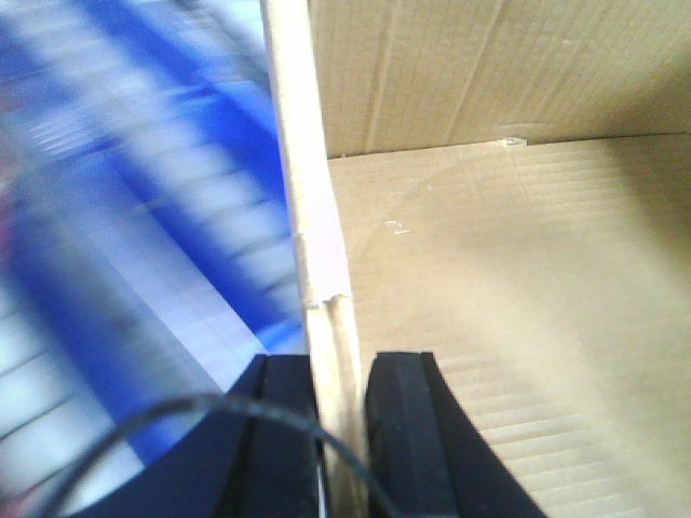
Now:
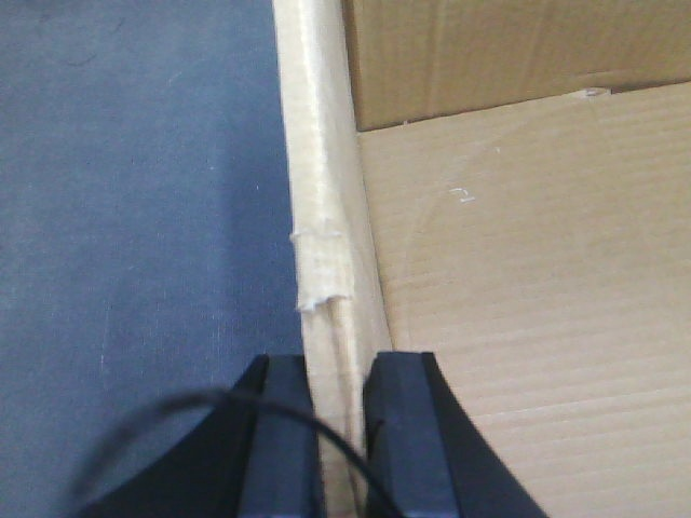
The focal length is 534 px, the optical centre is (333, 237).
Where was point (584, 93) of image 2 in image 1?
[505, 142]
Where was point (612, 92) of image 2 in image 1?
[528, 143]
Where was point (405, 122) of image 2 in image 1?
[343, 155]
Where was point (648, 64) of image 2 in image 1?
[560, 118]
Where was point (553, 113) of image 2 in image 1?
[478, 157]
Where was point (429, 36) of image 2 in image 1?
[375, 79]
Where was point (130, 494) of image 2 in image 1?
on the gripper
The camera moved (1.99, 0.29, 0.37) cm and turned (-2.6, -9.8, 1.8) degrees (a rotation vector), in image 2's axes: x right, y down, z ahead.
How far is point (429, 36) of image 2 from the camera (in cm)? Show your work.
Match in image 1: (375, 79)
Lens distortion: small
With the camera's turn undone = (375, 79) rotated by (2.6, 9.8, -1.8) degrees = (465, 45)
Parallax in x = 465 − 429 = 36 px
Pixels from centre = 465 − 333 = 132 px
Depth = (focal length × move right − pixels from centre × move ahead) / parallax = (534 × 1.99 − 132 × 0.37) / 36 = (1062.66 − 48.84) / 36 = 1013.82 / 36 = 28.2 cm
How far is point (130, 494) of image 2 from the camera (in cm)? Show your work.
Match in image 1: it moves with the camera, so can't triangulate
Estimated depth ≈ 6.6 cm
